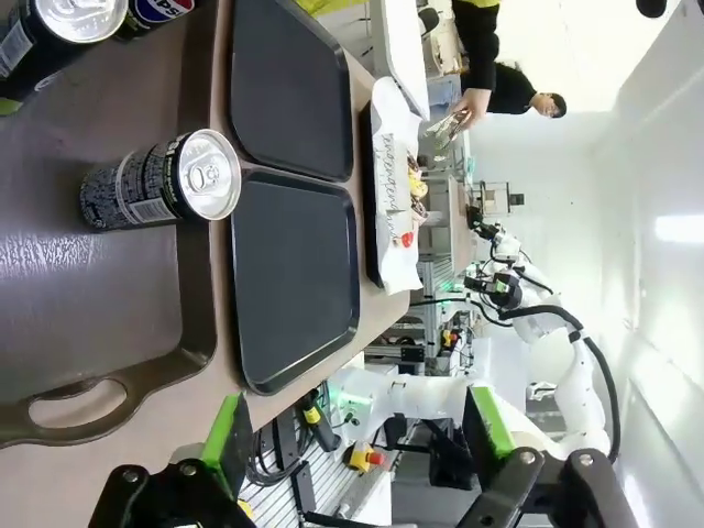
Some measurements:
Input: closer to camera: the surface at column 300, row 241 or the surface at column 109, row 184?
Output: the surface at column 109, row 184
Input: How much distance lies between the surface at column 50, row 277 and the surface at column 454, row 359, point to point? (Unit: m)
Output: approx. 2.802 meters
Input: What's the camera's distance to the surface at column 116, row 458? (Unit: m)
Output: approx. 0.253 meters
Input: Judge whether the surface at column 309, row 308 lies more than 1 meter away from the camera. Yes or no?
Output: no
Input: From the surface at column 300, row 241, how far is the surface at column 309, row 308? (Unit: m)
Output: approx. 0.097 meters
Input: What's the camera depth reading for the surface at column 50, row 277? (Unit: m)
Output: approx. 0.217 meters
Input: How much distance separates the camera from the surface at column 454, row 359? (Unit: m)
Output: approx. 2.772 meters
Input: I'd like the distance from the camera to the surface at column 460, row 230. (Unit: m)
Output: approx. 2.766 meters
